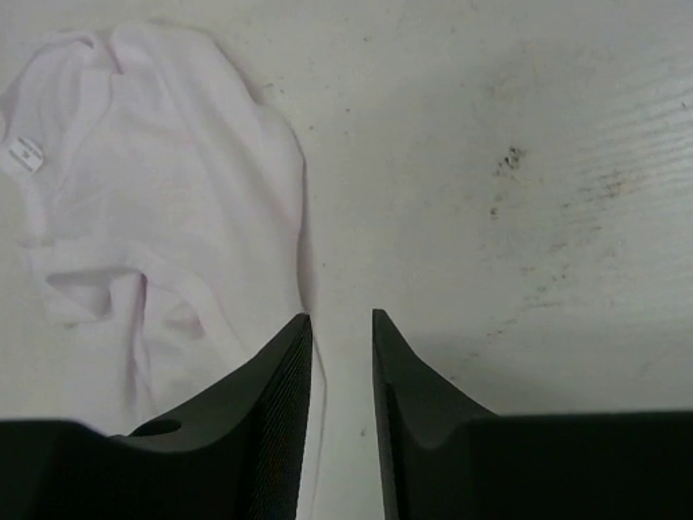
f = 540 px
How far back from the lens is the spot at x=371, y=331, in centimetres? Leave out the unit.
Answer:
20.6
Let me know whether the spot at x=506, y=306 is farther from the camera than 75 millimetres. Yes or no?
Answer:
yes
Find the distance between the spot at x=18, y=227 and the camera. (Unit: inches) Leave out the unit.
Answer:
14.5
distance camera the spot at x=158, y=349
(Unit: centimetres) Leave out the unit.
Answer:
28.0
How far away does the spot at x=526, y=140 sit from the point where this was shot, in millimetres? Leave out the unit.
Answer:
172
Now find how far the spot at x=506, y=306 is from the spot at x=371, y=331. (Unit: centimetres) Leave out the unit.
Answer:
5.4
